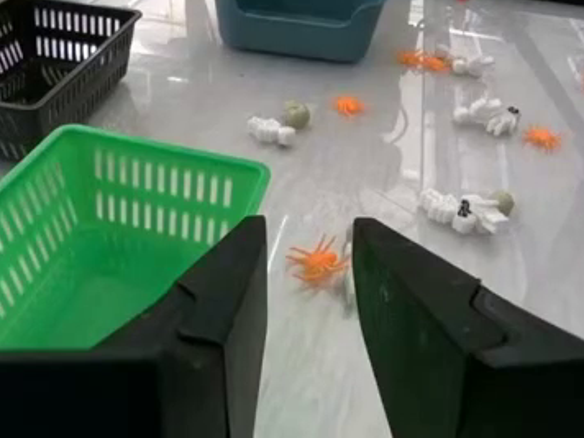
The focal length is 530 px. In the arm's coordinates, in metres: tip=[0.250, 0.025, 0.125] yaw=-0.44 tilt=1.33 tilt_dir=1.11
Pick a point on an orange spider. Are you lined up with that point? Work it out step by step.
Orange spider: pixel (315, 256)
Going straight down, the gripper lands: below the image
Gap right in the image: about 0.025 m
Gap up in the image: about 0.120 m
Image right, in the arm's axes = (cos(yaw), sin(yaw)) = (cos(-0.44), sin(-0.44)) = (0.905, -0.426)
Image up, in the arm's axes = (-sin(yaw), cos(yaw)) = (0.426, 0.905)
Move = gap right * image right + gap up * image up = 0.025 * (0.905, -0.426) + 0.120 * (0.426, 0.905) = (0.074, 0.098) m
New position = tip + move = (0.250, 0.025) + (0.074, 0.098) = (0.324, 0.123) m
Distance to move = sqrt(0.074^2 + 0.098^2) = 0.123 m
Lined up (within 0.02 m)? 0.123 >= 0.02, so no
